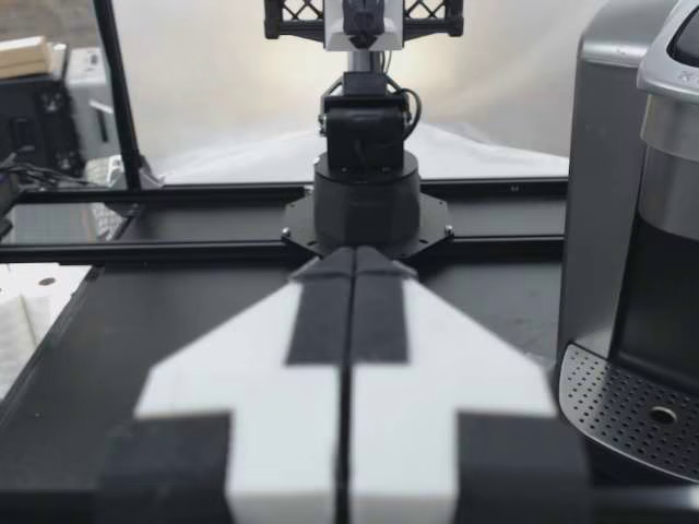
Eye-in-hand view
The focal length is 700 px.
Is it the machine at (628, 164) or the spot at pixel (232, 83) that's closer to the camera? the machine at (628, 164)
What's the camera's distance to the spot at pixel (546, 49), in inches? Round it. 41 in
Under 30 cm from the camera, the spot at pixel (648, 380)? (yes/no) no
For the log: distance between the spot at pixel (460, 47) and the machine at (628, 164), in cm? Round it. 65 cm
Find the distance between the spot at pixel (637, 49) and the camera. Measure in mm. 460 mm
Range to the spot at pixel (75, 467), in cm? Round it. 53 cm
